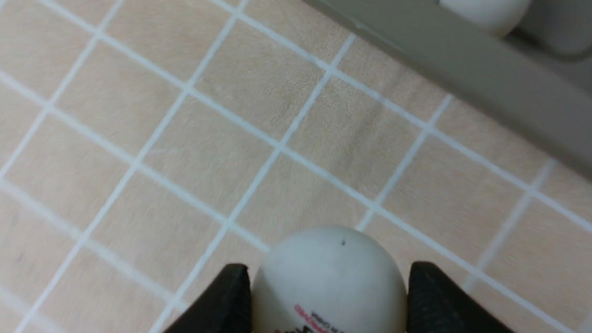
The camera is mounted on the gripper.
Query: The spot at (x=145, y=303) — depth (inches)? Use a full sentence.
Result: Measured from the camera, the spot at (x=145, y=303) is 7.8 inches away.
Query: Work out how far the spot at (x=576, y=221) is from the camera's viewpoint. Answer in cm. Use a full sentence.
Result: The distance between the lens and the spot at (x=576, y=221) is 18.5 centimeters.
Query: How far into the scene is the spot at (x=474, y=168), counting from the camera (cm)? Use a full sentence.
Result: The estimated depth of the spot at (x=474, y=168) from the camera is 19.0 centimeters.
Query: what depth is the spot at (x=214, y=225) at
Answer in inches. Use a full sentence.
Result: The distance from the camera to the spot at (x=214, y=225) is 7.9 inches.
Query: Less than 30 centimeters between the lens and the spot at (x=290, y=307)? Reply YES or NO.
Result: YES
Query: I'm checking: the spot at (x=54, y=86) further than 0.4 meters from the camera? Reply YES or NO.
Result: NO
